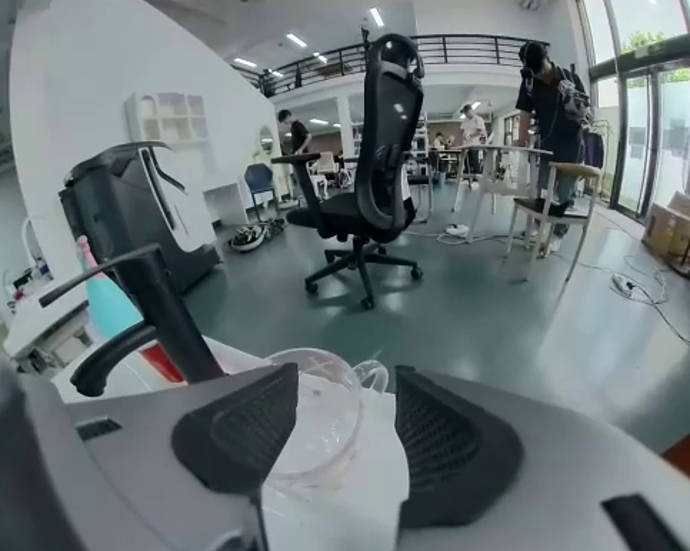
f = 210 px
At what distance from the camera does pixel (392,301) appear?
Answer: approximately 1.09 m
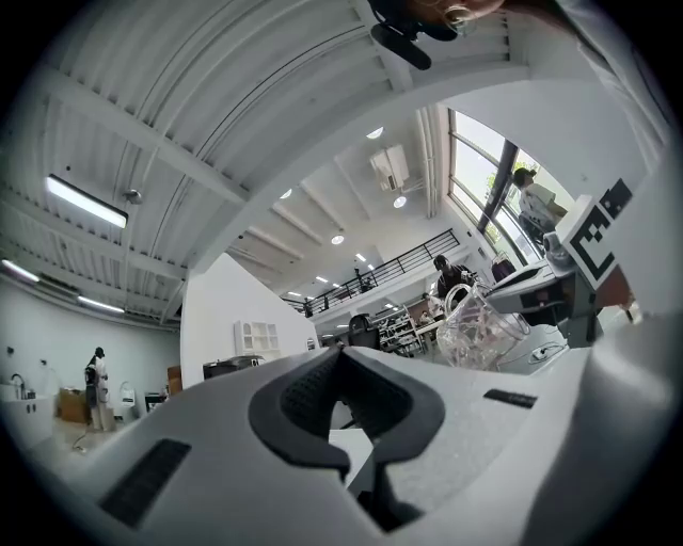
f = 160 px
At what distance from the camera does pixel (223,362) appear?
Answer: approximately 1.49 m
